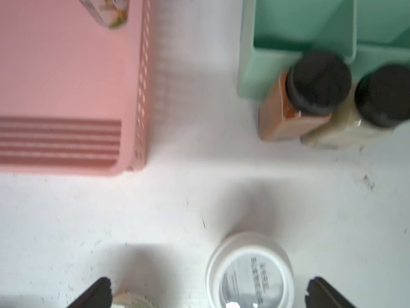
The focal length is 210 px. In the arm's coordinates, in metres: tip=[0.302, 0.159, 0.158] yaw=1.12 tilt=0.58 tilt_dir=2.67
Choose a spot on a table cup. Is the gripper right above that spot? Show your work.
Table cup: pixel (251, 284)
Going straight down, the gripper lands at: (207, 230)
Offset right in the picture ≈ 0.036 m
Offset up in the picture ≈ -0.028 m
Picture right, in the arm's axes = (cos(yaw), sin(yaw)) = (cos(1.12), sin(1.12)) = (0.436, 0.900)
Picture up, in the arm's axes = (-sin(yaw), cos(yaw)) = (-0.900, 0.436)
Move = offset right × picture right + offset up × picture up = 0.036 × (0.436, 0.900) + (-0.028) × (-0.900, 0.436) = (0.041, 0.020) m
New position = tip + move = (0.302, 0.159) + (0.041, 0.020) = (0.343, 0.179) m
Length of the move = √(0.041² + 0.020²) = 0.046 m
Lined up (within 0.02 m)? 0.046 ≥ 0.02, so no
